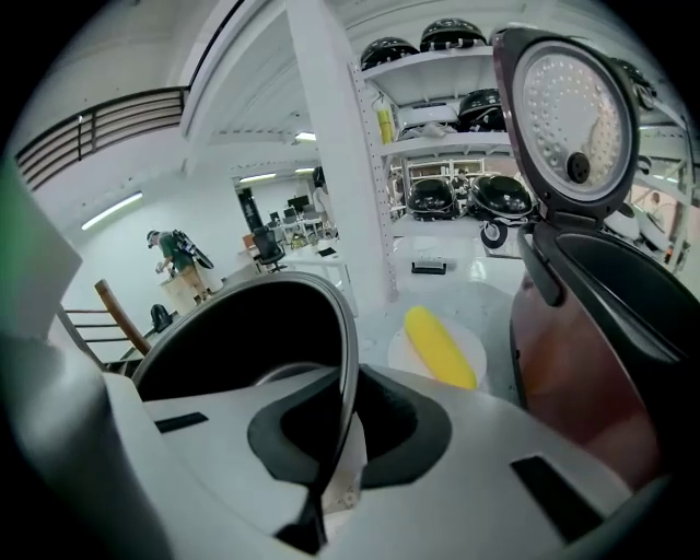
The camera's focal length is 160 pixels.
1. distance from camera to the spot at (372, 294), in metres? Leave out the unit.
1.14
2. distance from camera to the spot at (291, 217), in metres? Leave out the unit.
5.29
3. distance from camera to the spot at (431, 194), in metres? Leave out the unit.
0.82
4. distance from camera to the spot at (232, 186), in metres? Leave out the unit.
3.05
5. distance from camera to the spot at (404, 310), in metres? Leave out the unit.
0.35
